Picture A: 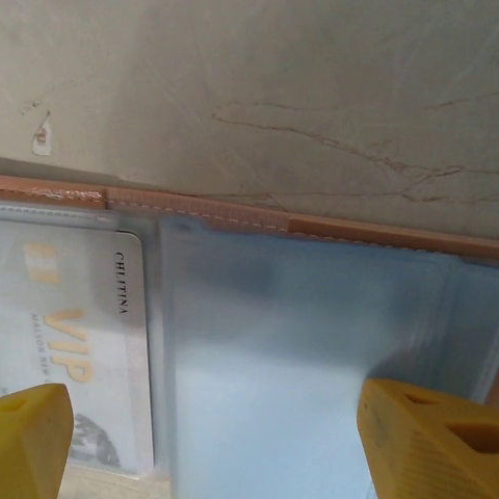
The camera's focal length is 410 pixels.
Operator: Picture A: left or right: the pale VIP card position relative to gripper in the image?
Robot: left
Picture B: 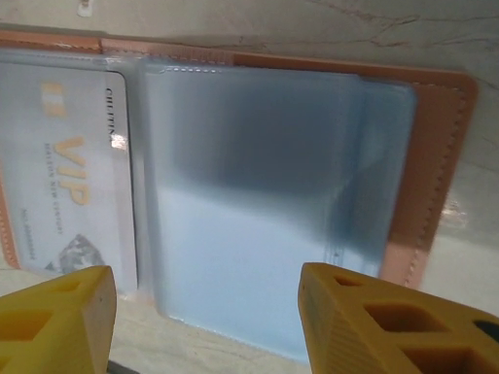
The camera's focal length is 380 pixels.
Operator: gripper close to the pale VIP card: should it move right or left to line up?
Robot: left
